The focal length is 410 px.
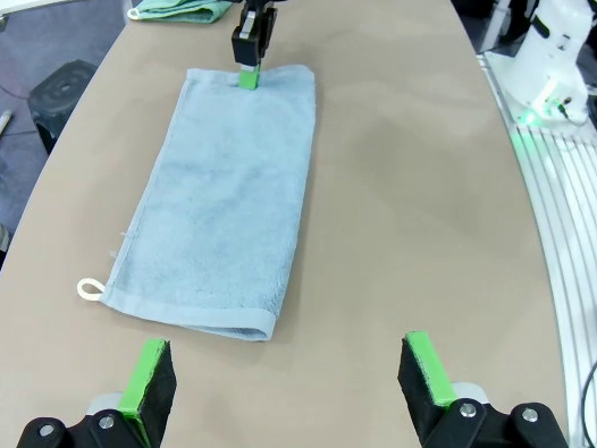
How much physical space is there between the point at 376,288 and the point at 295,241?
0.089 m

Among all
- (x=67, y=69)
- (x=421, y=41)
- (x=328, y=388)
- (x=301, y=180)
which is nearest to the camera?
(x=328, y=388)

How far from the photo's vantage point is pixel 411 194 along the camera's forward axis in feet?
1.438

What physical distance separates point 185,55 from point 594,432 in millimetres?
806

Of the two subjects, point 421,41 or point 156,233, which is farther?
point 421,41

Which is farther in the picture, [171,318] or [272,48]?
[272,48]

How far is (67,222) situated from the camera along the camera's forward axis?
39.9 centimetres

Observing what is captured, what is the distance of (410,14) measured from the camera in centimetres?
66.0

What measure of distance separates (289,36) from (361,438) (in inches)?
21.77

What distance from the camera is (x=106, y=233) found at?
0.395 m

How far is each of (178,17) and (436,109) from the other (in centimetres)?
44.3

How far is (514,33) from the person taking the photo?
2199 millimetres

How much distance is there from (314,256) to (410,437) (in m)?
0.188

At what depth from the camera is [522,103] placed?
72.9cm

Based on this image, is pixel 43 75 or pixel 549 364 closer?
pixel 549 364

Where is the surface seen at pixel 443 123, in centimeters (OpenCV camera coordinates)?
(18.9, -13.2, 50.4)

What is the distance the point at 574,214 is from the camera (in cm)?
61.2

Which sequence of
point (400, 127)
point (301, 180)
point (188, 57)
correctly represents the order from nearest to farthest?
point (301, 180) → point (400, 127) → point (188, 57)

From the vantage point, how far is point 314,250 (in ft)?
1.299

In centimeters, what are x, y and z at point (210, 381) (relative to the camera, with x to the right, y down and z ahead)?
(-7.4, 13.3, 32.3)

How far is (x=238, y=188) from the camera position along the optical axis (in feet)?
1.400

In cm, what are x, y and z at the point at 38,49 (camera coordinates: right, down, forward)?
(-159.8, -109.7, 202.0)

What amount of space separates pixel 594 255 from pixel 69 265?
2.496 feet
